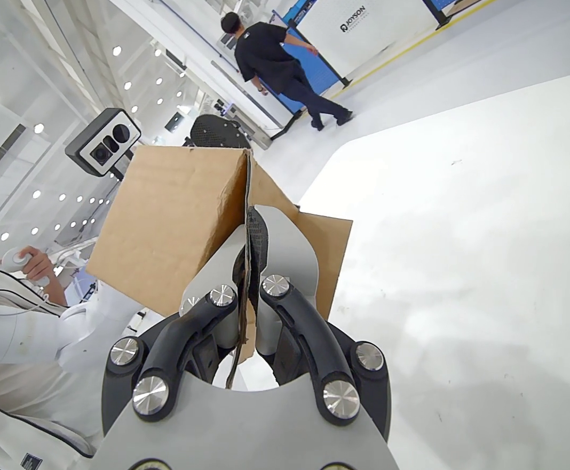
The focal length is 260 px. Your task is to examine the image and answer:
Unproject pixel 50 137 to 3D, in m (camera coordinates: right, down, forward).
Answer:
(-4.347, -1.783, 4.202)

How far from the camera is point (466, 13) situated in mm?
2128

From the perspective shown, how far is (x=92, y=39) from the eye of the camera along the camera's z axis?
3573mm

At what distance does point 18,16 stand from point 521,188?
16.713 ft

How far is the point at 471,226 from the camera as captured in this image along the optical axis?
31.2cm

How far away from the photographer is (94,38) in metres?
3.554

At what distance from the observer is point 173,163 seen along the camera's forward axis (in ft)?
0.420

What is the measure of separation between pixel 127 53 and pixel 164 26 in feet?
5.846

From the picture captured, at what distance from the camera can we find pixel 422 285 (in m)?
0.315

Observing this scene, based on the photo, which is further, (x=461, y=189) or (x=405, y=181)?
(x=405, y=181)

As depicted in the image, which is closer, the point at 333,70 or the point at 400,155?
the point at 400,155

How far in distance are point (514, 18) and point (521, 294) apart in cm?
235.9

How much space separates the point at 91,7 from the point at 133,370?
5211mm

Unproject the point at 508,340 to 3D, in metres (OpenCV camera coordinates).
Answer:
(0.186, 0.089, 0.225)

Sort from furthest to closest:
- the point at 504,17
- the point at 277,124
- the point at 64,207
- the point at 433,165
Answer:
the point at 64,207 > the point at 277,124 > the point at 504,17 > the point at 433,165

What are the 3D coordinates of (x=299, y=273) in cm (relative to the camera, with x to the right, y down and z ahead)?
(0.4, 1.5, 9.5)

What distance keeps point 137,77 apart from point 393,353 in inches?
252.02

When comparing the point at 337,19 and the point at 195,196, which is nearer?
the point at 195,196

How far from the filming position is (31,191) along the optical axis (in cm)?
445.1

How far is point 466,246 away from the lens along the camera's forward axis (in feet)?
0.996

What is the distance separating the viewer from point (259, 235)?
0.356 feet

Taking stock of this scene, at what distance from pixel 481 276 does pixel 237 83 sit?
4398mm

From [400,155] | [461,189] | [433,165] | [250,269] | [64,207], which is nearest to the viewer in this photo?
[250,269]
